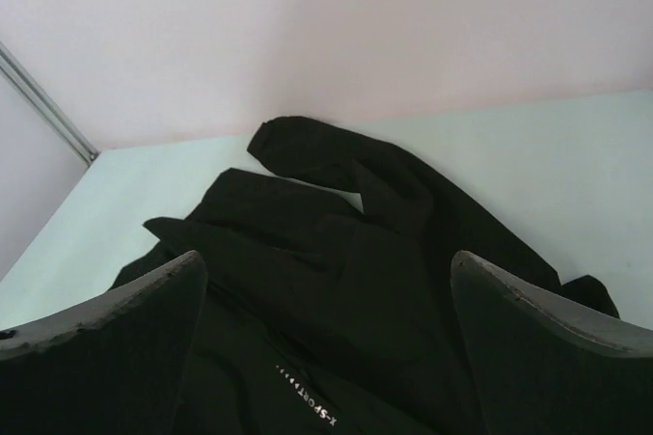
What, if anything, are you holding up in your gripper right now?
Nothing is visibly held up.
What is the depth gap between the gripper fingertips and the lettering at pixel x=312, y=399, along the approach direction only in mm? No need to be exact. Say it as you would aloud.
forty-four millimetres
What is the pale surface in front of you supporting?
A crumpled piece of black clothing is lying on the pale surface.
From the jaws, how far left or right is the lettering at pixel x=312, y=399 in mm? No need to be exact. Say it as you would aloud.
left by seventeen millimetres
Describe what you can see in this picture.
A crumpled black garment with small white printed text lies on a pale surface against a whitish wall, with two dark gripper fingers at the lower left and right.
